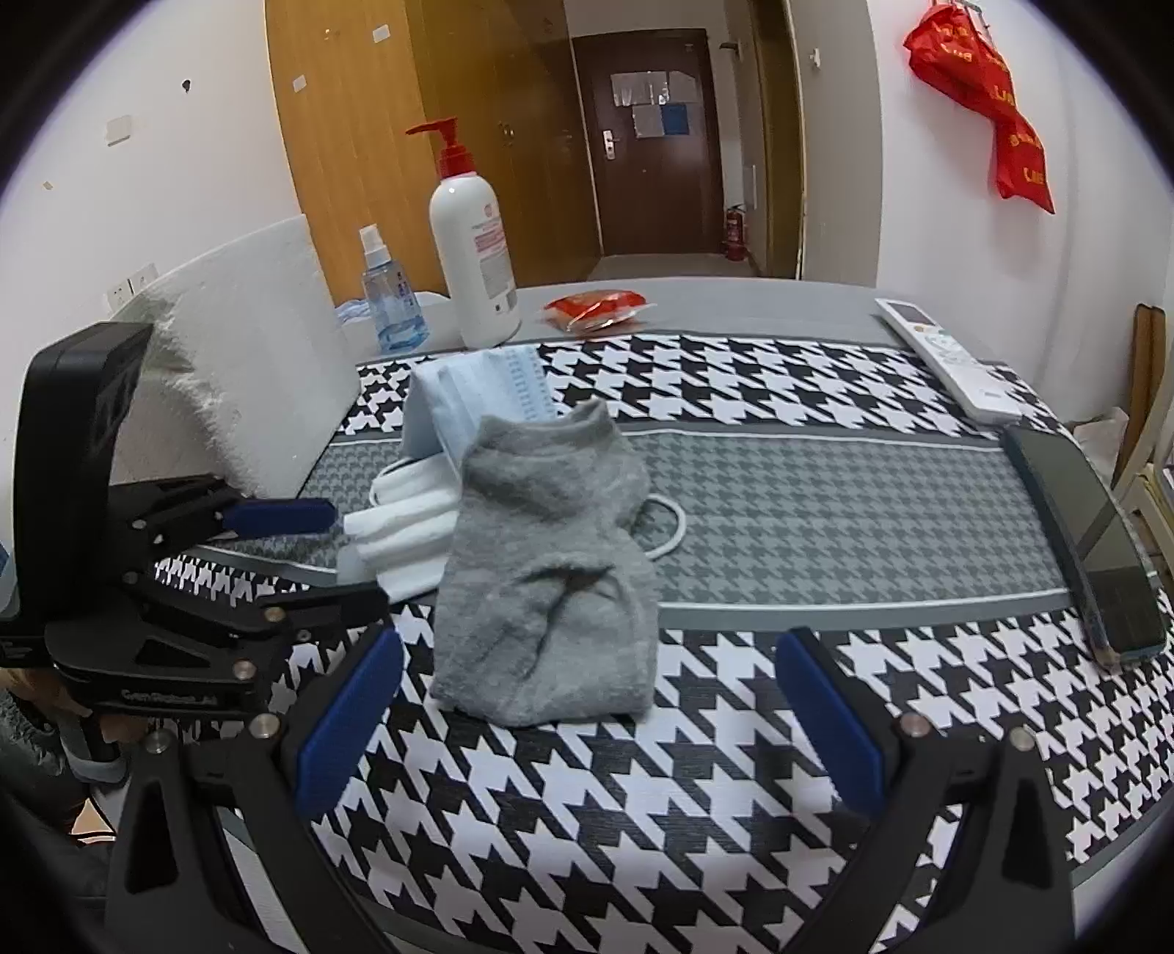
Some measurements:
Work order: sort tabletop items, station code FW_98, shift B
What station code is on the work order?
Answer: FW_98
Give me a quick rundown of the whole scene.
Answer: It's an indoor room with a table covered in a black-and-white houndstooth pattern, with a grey fabric item and a blue face mask in the middle and bottles, a packet, a remote and a phone around them. Black gripper parts with blue pads reach in from the left and the bottom. Behind the table are wooden cabinets, a dark brown door and a red bag hanging on the right wall.
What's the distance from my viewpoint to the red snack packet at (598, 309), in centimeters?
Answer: 32.2 cm
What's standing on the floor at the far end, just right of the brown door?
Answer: It's a red fire extinguisher.
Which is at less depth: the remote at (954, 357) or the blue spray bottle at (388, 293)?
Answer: The remote
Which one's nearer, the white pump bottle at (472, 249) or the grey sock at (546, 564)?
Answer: The grey sock
